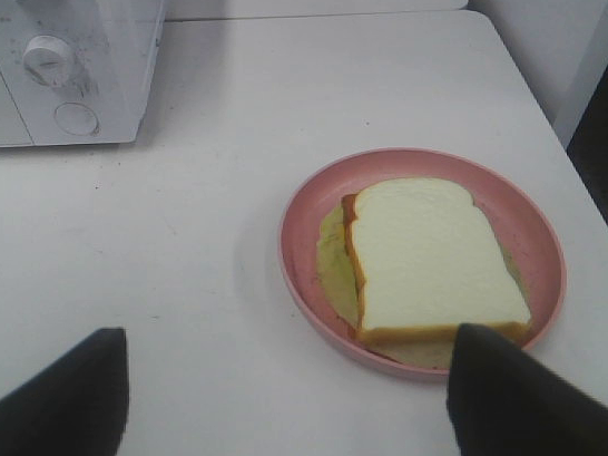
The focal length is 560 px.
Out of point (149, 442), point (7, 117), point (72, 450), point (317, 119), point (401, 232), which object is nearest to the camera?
point (72, 450)

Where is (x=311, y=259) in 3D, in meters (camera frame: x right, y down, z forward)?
(0.006, 0.024, 0.428)

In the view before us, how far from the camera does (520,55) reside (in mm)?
646

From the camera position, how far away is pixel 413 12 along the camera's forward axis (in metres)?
0.692

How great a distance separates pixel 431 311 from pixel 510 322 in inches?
1.92

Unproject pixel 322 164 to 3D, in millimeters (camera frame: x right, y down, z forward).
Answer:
(17, -59, 513)

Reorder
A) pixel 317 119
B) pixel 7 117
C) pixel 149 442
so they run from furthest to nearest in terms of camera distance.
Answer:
pixel 317 119 > pixel 7 117 > pixel 149 442

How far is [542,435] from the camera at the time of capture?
0.086 m

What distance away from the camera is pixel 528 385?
0.092 meters

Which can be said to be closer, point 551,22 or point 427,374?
point 427,374

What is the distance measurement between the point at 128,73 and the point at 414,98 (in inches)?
11.21

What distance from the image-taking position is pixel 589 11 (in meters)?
0.518

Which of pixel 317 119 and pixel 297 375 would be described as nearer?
pixel 297 375

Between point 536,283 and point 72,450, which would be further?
point 536,283

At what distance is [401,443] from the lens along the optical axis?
0.344 meters

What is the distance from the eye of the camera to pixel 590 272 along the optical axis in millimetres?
434

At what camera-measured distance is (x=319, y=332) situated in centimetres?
38.5

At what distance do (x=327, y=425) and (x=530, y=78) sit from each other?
0.464 m

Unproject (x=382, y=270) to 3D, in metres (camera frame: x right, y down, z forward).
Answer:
(0.053, 0.028, 0.375)

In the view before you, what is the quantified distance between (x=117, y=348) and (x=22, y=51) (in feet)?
1.334

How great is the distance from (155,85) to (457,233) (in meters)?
0.368

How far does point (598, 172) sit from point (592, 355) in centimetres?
123.7

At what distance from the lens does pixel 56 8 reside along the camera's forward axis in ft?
1.343
